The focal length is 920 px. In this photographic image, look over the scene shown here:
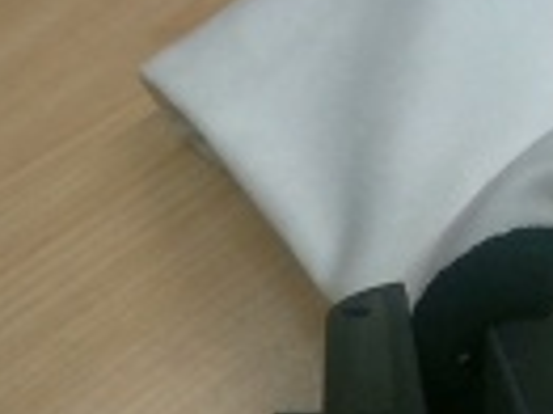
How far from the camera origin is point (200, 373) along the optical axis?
15.7cm

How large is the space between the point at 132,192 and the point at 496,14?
78mm

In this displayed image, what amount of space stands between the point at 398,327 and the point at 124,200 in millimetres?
100

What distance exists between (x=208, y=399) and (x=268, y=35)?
6.6 cm

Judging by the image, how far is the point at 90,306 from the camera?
171mm

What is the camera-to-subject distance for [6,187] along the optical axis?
0.634 ft

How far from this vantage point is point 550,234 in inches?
4.04

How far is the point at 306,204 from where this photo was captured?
14.2 cm

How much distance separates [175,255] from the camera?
0.17 meters

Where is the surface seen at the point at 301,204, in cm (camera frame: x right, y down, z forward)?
(0.4, 0.0, 14.2)

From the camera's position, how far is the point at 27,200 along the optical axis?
0.19 metres

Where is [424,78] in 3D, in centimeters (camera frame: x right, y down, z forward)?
(2.3, -2.0, 14.5)

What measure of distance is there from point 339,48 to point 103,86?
2.51 inches

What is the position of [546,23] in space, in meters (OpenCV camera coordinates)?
(0.044, -0.030, 0.149)

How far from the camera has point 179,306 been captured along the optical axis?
0.17 metres

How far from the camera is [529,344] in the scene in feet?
0.29
